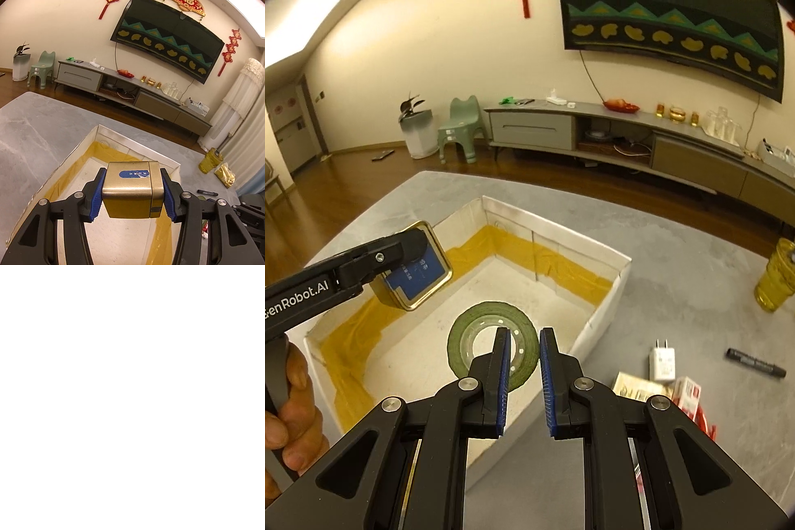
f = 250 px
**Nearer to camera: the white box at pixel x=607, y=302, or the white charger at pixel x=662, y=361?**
white box

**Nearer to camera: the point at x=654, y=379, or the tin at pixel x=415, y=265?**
tin at pixel x=415, y=265

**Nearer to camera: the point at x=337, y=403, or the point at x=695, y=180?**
point at x=337, y=403

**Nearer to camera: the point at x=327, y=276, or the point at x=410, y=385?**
point at x=327, y=276

